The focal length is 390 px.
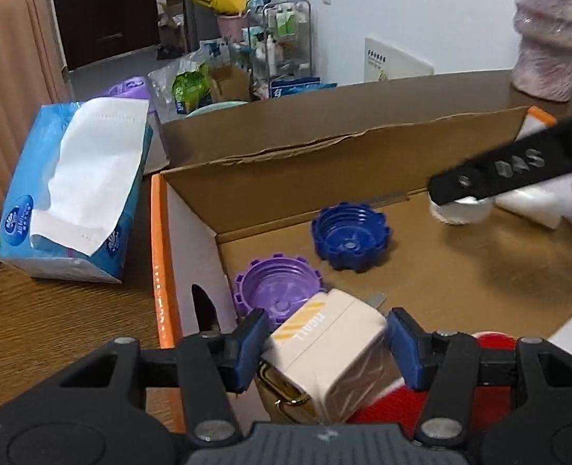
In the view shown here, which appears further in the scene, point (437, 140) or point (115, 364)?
point (437, 140)

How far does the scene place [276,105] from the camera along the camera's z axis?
483 mm

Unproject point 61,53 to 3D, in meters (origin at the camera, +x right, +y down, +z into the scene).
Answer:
(-2.657, -2.005, 3.602)

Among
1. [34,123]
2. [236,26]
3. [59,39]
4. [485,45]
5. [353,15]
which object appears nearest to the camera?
[34,123]

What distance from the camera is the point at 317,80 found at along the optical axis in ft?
6.065

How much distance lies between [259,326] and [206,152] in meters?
0.307

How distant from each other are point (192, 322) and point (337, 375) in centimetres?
7.9

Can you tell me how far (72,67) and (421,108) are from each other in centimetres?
460.5

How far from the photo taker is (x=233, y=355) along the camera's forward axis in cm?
10.5

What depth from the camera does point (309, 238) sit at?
288mm

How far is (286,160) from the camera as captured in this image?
0.265m

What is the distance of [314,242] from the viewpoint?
11.14 inches

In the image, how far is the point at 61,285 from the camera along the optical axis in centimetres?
27.0

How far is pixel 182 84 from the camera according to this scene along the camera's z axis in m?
2.245

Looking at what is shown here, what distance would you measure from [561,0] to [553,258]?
412 mm

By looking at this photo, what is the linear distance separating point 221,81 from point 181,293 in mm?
2164

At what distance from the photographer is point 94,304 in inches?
10.06

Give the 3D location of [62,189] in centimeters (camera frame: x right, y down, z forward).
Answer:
(-15.9, -2.9, 24.1)

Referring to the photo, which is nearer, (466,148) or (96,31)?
(466,148)

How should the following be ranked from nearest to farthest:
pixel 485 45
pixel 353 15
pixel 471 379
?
pixel 471 379 < pixel 485 45 < pixel 353 15

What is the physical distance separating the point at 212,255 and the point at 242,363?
0.154 meters

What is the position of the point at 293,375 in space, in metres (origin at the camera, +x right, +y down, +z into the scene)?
(0.002, 0.047, 0.124)

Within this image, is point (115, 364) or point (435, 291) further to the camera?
point (435, 291)
